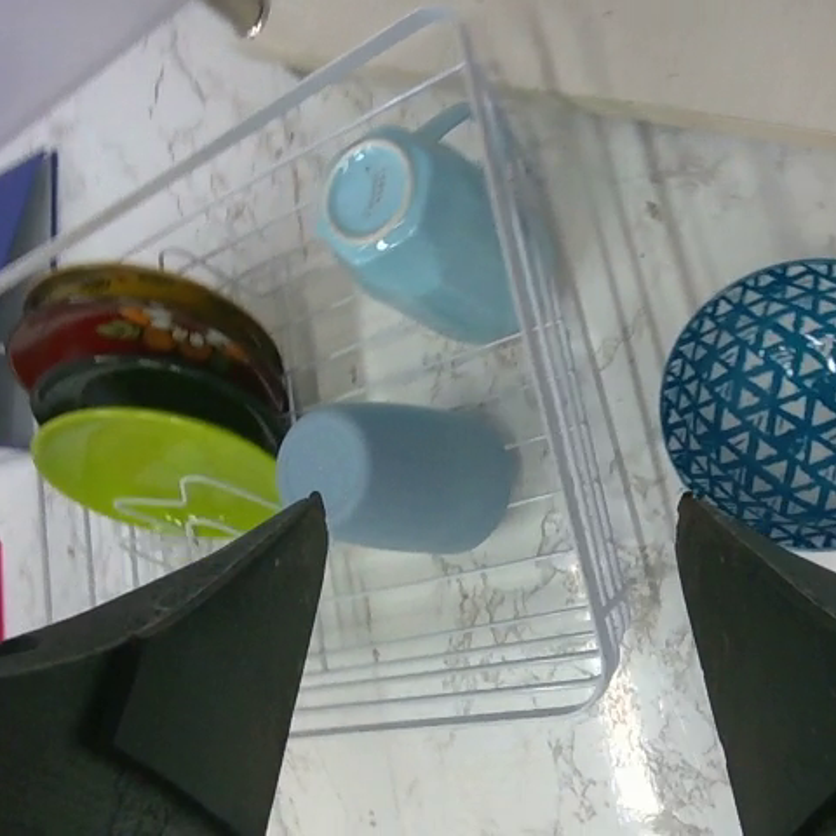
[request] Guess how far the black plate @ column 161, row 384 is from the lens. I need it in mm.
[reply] 364 mm.
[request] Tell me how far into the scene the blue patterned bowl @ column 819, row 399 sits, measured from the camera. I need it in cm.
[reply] 31.3 cm.
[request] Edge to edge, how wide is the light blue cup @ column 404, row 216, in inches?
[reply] 2.7 in.
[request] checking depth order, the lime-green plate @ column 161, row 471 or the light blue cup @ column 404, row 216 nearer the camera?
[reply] The light blue cup.
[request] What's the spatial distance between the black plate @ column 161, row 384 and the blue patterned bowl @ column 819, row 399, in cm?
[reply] 33.4 cm.
